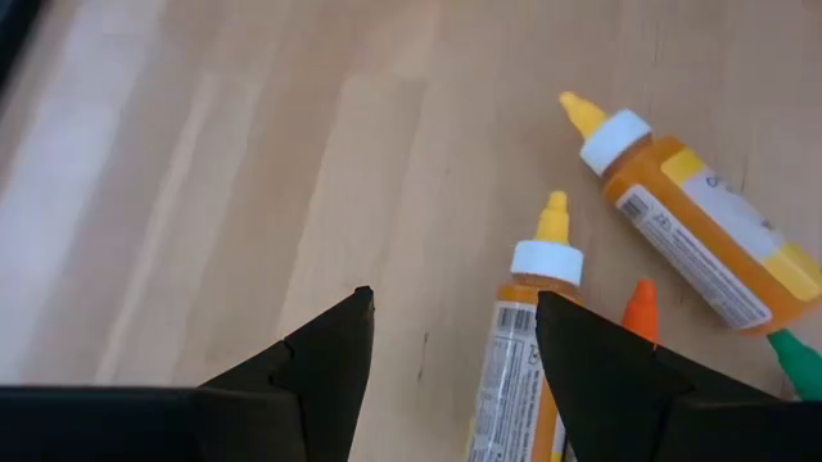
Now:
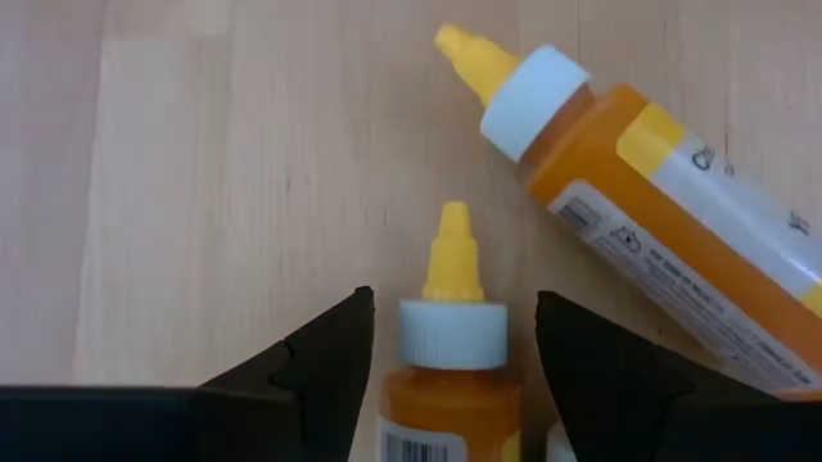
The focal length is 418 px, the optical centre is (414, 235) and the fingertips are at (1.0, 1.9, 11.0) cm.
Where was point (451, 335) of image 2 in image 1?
[547, 259]
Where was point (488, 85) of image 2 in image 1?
[589, 128]
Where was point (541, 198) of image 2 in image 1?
[612, 196]
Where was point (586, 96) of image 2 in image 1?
[647, 140]
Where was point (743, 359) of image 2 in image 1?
[728, 304]
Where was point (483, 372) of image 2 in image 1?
[565, 282]
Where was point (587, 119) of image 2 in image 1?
[645, 152]
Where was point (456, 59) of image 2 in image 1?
[571, 112]
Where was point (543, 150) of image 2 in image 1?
[617, 169]
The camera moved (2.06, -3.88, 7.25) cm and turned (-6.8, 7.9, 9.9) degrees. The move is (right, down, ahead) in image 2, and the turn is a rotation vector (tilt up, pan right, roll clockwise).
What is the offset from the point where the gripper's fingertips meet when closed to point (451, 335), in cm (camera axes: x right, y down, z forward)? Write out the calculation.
Same point in image 1: (547, 259)
Lens distortion: small
With the camera's turn undone = (547, 259) rotated by (6.8, -7.9, -9.9) degrees = (484, 192)
Disparity in y = 192 - 335 = -143 px
Pixels from centre = 192 - 235 = -43 px
Depth = (focal length * move down - pixels from centre * move ahead) / disparity = (418 * (-3.88) - (-43) * 7.25) / (-143) = (-1621.84 - (-311.75)) / (-143) = -1310.09 / (-143) = 9.2 cm
Right of the camera = (x - centre x) * depth / focal length = (451 - 414) * 9.2 / 418 = 0.8 cm
Down from the camera = (y - centre y) * depth / focal length = (335 - 235) * 9.2 / 418 = 2.2 cm
From the fingertips = (right, down, depth) - fingertips = (0.8, 2.2, 9.2) - (1.0, 1.9, 11.0) = (-0.2, 0.3, -1.8) cm
Between the fingers? yes
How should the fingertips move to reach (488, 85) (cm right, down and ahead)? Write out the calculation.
Same point in image 1: (589, 128)
Lens distortion: small
With the camera's turn undone = (589, 128) rotated by (6.8, -7.9, -9.9) degrees = (506, 55)
Disparity in y = 55 - 85 = -30 px
Pixels from centre = 55 - 235 = -180 px
Depth = (focal length * move down - pixels from centre * move ahead) / disparity = (418 * (-3.88) - (-180) * 7.25) / (-30) = (-1621.84 - (-1305)) / (-30) = -316.84 / (-30) = 10.6 cm
Right of the camera = (x - centre x) * depth / focal length = (488 - 414) * 10.6 / 418 = 1.9 cm
Down from the camera = (y - centre y) * depth / focal length = (85 - 235) * 10.6 / 418 = -3.8 cm
From the fingertips = (right, down, depth) - fingertips = (1.9, -3.8, 10.6) - (1.0, 1.9, 11.0) = (0.9, -5.7, -0.4) cm
Between the fingers? no
